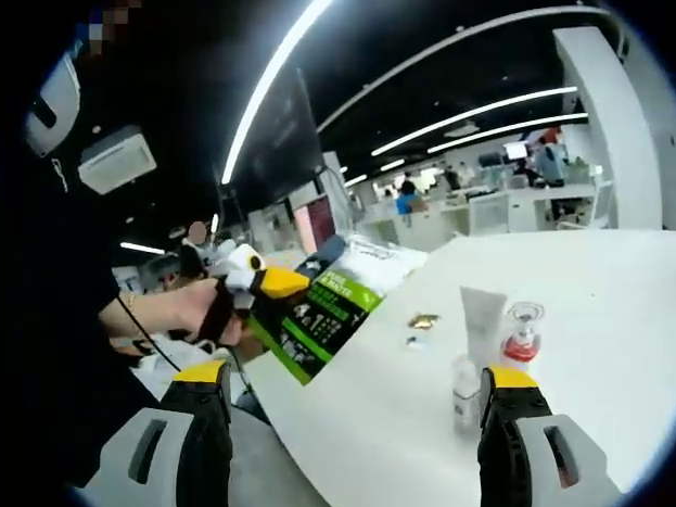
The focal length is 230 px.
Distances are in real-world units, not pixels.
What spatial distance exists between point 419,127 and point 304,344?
5.437 metres

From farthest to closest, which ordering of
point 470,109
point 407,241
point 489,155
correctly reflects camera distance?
1. point 489,155
2. point 470,109
3. point 407,241

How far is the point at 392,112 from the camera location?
12.236 ft

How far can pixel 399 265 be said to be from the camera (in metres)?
0.195

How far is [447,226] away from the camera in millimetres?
2489

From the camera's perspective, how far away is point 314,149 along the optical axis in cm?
58.0

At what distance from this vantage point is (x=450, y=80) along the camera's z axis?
2.620 meters

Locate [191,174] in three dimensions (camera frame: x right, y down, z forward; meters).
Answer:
(-2.613, -1.420, 3.289)

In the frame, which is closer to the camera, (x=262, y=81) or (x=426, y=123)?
(x=262, y=81)

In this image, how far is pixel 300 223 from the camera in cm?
99.6

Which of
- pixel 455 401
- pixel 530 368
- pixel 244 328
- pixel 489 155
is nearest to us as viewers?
pixel 530 368

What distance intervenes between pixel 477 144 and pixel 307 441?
5.845 metres

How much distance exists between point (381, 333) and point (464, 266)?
1.431 ft

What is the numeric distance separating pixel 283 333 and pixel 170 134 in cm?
334.4

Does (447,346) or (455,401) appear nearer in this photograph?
(455,401)

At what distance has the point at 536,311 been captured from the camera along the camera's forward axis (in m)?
0.153

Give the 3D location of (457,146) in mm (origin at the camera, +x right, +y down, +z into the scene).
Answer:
(2816, -2605, 4504)

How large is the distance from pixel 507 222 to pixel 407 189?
2753 mm

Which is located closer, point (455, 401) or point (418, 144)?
point (455, 401)

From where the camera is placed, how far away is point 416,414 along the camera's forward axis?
261 millimetres

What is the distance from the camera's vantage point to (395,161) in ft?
16.613

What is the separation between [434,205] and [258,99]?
2.613m

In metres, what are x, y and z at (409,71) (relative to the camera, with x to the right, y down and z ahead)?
(0.995, -2.669, 2.420)
